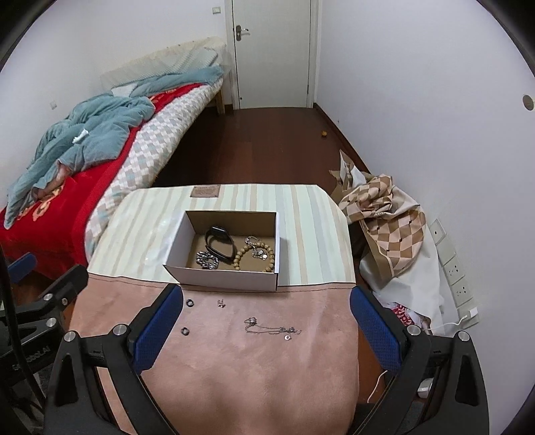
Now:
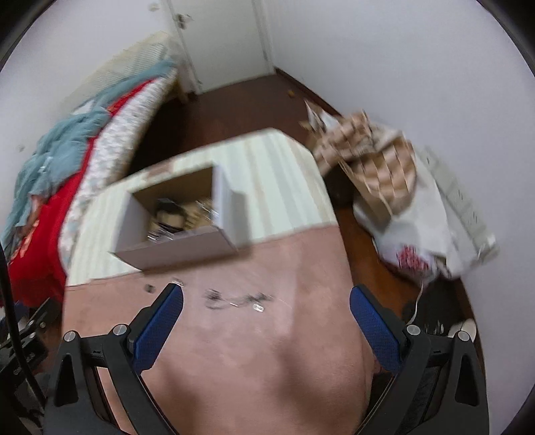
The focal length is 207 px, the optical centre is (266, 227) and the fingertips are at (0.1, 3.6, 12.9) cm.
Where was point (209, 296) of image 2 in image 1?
[248, 321]
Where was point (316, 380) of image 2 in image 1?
[321, 398]
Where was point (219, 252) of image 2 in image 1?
[265, 289]
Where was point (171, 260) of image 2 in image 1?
[219, 285]
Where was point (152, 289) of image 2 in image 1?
[192, 304]
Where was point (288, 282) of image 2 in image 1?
[313, 322]
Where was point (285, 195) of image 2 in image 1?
[321, 250]
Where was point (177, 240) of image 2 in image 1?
[232, 272]
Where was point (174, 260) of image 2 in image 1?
[222, 286]
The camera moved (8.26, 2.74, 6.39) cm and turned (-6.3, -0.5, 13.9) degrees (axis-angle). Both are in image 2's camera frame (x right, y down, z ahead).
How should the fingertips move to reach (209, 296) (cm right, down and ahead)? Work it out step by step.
Same point in image 1: (248, 321)
Lens distortion: too large to triangulate
Depth ≈ 26.0 cm
Right of the camera ≈ -7.6 cm
Down from the camera ≈ 9.3 cm
From the fingertips = (right, down, depth) − fingertips = (-7.6, 9.3, 26.0) − (0.1, 3.6, 12.9) = (-7.7, 5.7, 13.1) cm
Between the fingers? no
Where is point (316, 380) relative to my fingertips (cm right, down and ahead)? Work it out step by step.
Same point in image 1: (321, 398)
Lens distortion: too large to triangulate
Depth ≈ 18.4 cm
Right of the camera ≈ 5.8 cm
Down from the camera ≈ 17.7 cm
From the fingertips = (right, down, depth) − fingertips = (5.8, 17.7, 18.4) − (0.1, 3.6, 12.9) = (5.7, 14.1, 5.5) cm
Between the fingers? no
